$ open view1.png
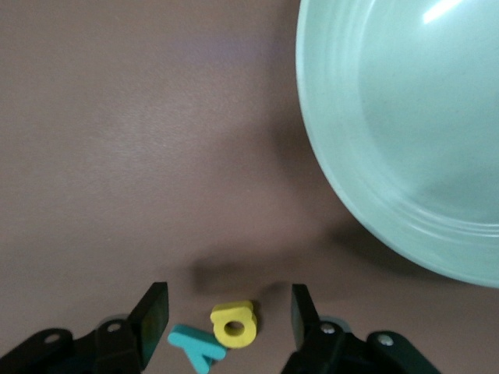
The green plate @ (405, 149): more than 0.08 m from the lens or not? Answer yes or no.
yes
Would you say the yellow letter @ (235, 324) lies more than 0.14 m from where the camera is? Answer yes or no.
yes
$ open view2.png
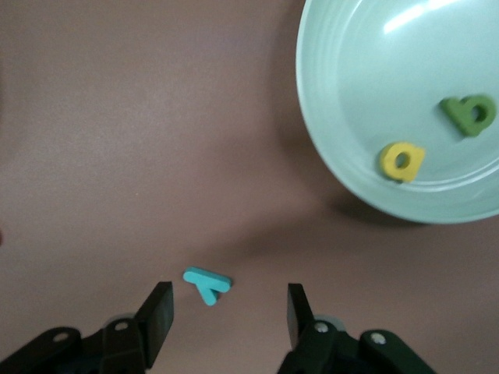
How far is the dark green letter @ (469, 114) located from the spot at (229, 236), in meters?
0.181
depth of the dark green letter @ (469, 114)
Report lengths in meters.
0.196
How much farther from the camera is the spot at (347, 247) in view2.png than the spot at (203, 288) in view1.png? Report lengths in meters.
0.048
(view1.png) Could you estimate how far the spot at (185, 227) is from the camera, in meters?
0.169
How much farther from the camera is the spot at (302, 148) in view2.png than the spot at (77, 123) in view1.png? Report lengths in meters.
0.044
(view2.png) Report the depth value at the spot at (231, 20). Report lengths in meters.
0.191
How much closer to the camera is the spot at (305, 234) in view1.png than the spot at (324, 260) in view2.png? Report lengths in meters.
0.062
